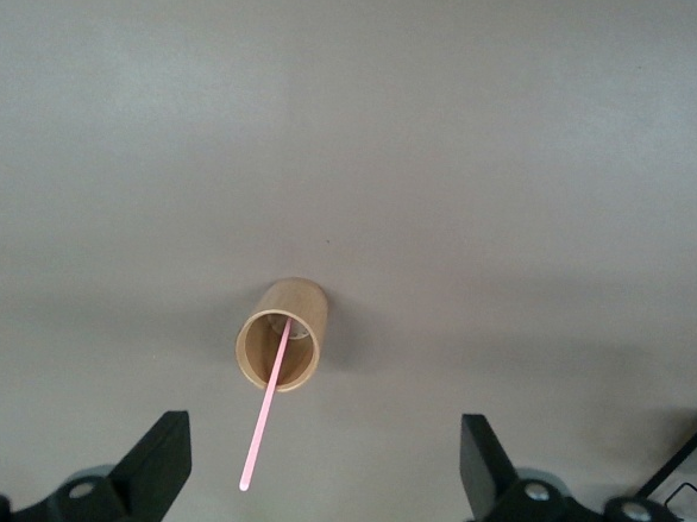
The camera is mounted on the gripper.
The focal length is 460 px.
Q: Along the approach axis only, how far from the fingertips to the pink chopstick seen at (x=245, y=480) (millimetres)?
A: 188
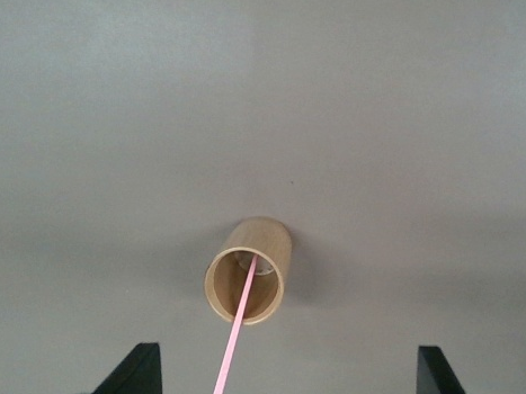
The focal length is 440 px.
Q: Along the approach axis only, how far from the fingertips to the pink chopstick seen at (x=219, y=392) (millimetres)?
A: 198
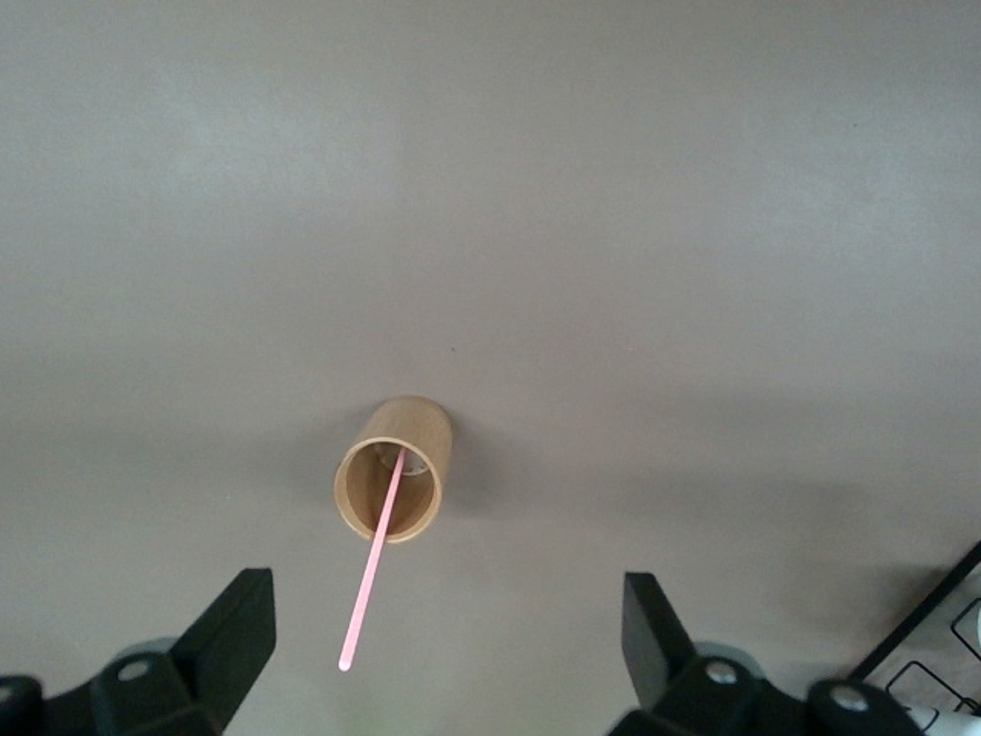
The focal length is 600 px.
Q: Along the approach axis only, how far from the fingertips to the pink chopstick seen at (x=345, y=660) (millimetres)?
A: 187
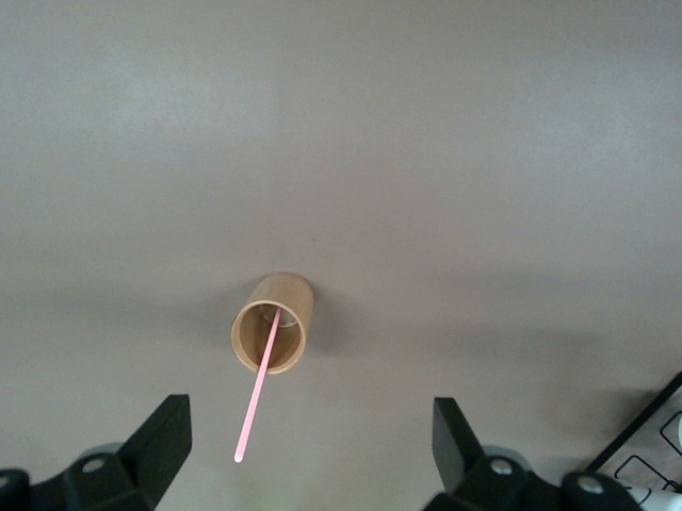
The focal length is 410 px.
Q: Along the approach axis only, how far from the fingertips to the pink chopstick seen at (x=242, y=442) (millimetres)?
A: 195
